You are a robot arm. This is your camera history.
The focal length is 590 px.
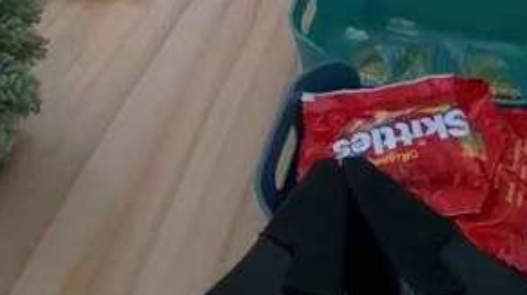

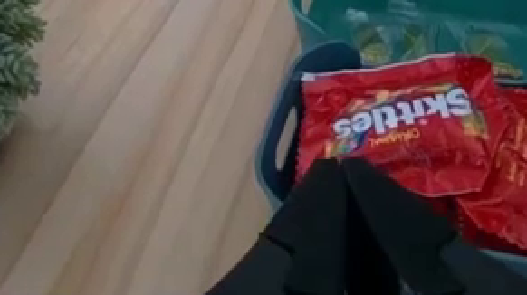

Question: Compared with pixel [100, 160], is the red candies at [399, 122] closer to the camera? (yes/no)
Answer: Yes.

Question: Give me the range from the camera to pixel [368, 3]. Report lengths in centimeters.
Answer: Approx. 36.1 centimetres.

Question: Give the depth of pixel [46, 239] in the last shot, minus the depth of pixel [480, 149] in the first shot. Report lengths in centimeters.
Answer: 6.1 centimetres.

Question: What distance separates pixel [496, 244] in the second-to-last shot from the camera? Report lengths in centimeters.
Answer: Approx. 20.7 centimetres.

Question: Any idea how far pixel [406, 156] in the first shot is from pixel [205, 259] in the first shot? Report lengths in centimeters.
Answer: Approx. 10.7 centimetres.

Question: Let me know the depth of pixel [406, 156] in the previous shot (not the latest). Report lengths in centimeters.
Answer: Approx. 22.8 centimetres.

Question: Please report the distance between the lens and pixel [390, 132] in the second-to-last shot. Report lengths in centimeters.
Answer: Approx. 23.8 centimetres.

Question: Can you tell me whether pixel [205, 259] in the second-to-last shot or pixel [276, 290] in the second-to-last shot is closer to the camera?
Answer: Pixel [276, 290] in the second-to-last shot.

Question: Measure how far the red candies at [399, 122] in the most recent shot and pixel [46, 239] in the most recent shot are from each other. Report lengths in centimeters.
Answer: Approx. 17.3 centimetres.

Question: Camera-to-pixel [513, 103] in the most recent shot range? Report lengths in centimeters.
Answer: Approx. 23.5 centimetres.

